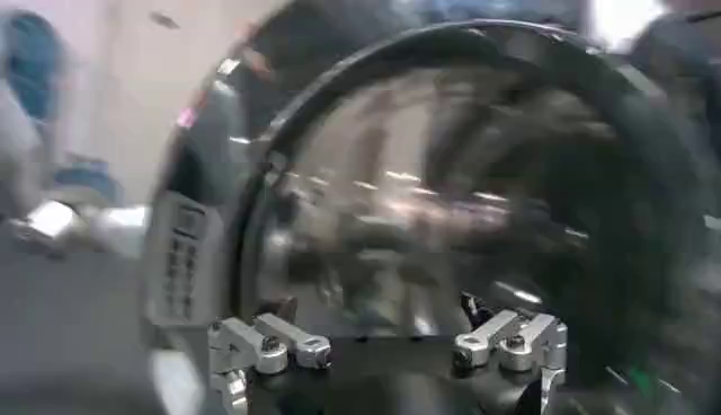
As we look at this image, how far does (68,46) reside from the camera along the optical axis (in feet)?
8.675

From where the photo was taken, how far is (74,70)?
2.673m

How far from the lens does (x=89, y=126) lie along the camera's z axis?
8.982 feet
